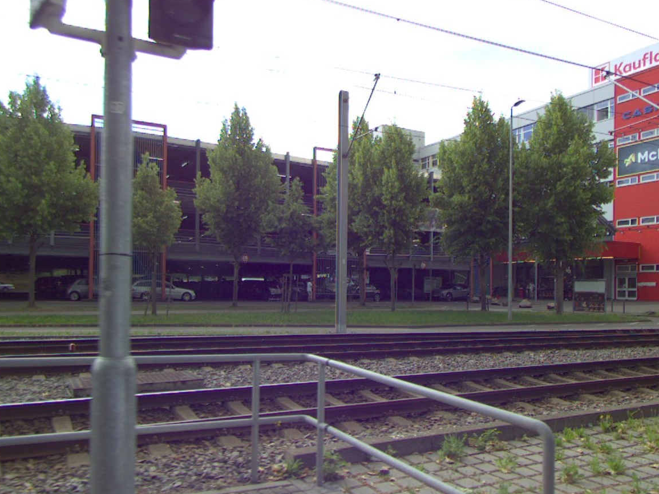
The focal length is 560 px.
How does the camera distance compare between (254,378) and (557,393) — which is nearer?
(557,393)

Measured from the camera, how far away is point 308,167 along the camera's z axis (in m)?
47.7

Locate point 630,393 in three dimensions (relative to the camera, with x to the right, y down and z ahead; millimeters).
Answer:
(3799, 1785, 7143)

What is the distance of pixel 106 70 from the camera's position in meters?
2.03

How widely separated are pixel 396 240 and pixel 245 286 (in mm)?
22430

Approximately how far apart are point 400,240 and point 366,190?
10.6 feet

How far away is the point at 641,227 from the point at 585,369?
5488 cm

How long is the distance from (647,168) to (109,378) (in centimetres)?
6148

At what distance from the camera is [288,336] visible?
13.7 m

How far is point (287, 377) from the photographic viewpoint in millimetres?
8273

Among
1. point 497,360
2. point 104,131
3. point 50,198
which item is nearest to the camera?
point 104,131

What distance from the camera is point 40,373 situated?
8.25 m

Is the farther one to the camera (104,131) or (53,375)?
(53,375)

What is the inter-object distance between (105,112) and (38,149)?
27138mm

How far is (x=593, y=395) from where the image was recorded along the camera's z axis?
6.99m

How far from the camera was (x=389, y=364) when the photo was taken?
9.88m

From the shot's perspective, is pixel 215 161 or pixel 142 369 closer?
pixel 142 369

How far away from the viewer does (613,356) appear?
10.6 m

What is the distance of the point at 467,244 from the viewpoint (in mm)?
34696

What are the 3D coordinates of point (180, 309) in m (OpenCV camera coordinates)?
(-7.16, 2.87, 26.51)

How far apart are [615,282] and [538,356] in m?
54.9

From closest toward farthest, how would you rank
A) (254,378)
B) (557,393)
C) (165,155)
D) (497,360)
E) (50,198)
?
(557,393)
(254,378)
(497,360)
(50,198)
(165,155)

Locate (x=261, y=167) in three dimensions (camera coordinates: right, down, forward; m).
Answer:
(-4.02, -4.42, 32.93)
